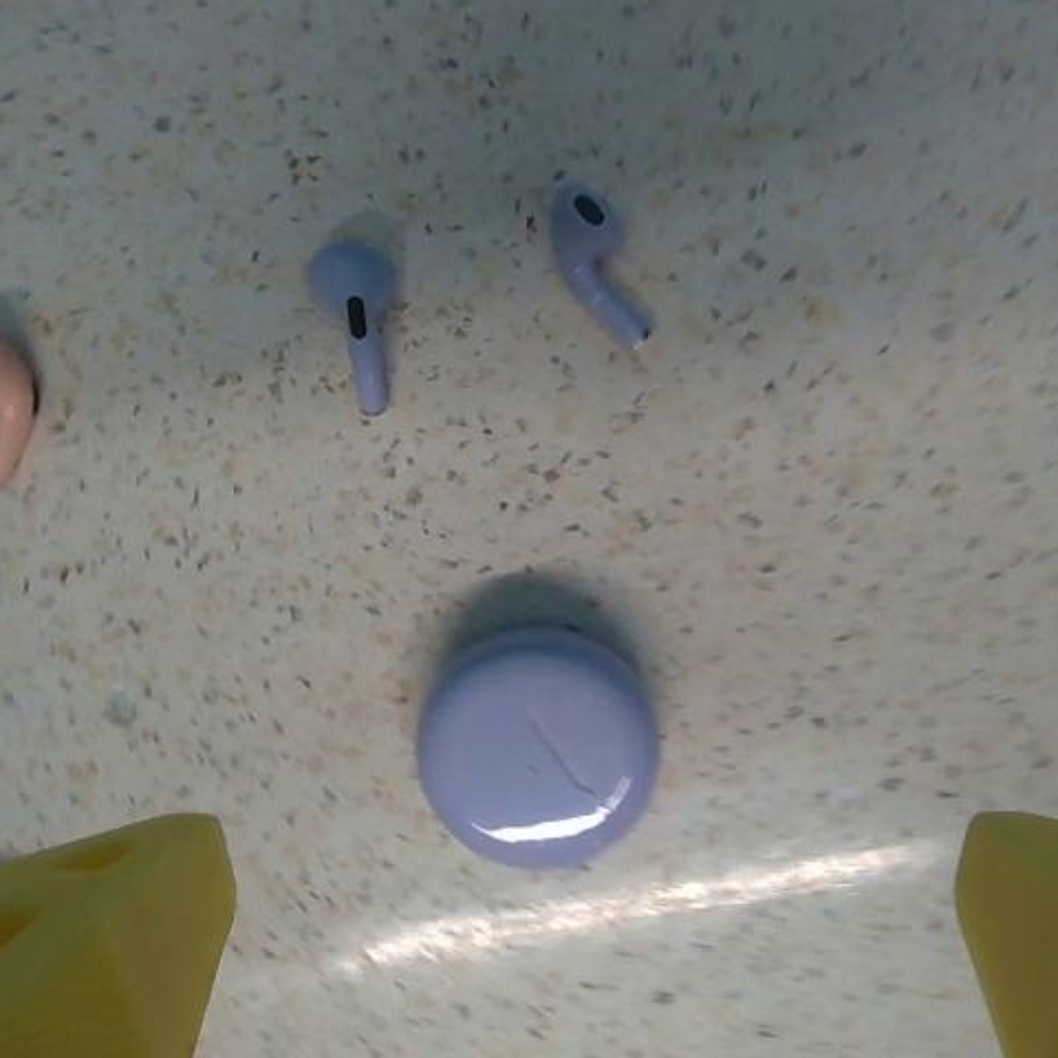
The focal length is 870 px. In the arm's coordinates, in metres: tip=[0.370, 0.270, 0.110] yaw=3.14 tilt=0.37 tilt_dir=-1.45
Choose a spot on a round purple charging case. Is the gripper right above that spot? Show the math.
Round purple charging case: pixel (538, 743)
Spot straight below the gripper: (609, 684)
Offset right in the picture ~ -0.013 m
Offset up in the picture ~ -0.011 m
Picture right, in the arm's axes = (cos(yaw), sin(yaw)) = (cos(3.14), sin(3.14)) = (-1.000, 0.002)
Picture up, in the arm's axes = (-sin(yaw), cos(yaw)) = (-0.002, -1.000)
Move = offset right * picture right + offset up * picture up = -0.013 * (-1.000, 0.002) + (-0.011) * (-0.002, -1.000) = (0.013, 0.011) m
New position = tip + move = (0.370, 0.270) + (0.013, 0.011) = (0.383, 0.281) m
Length of the move = sqrt(0.013**2 + 0.011**2) = 0.017 m
Lined up (within 0.02 m)? 0.017 < 0.02, so yes
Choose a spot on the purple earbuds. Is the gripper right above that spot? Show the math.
Purple earbuds: pixel (355, 309)
Spot straight below the gripper: (609, 684)
Offset right in the picture ~ -0.047 m
Offset up in the picture ~ 0.072 m
Picture right, in the arm's axes = (cos(yaw), sin(yaw)) = (cos(3.14), sin(3.14)) = (-1.000, 0.002)
Picture up, in the arm's axes = (-sin(yaw), cos(yaw)) = (-0.002, -1.000)
Move = offset right * picture right + offset up * picture up = -0.047 * (-1.000, 0.002) + 0.072 * (-0.002, -1.000) = (0.047, -0.072) m
New position = tip + move = (0.370, 0.270) + (0.047, -0.072) = (0.417, 0.198) m
Length of the move = sqrt(0.047**2 + (-0.072)**2) = 0.086 m
Lined up (within 0.02 m)? 0.086 >= 0.02, so no
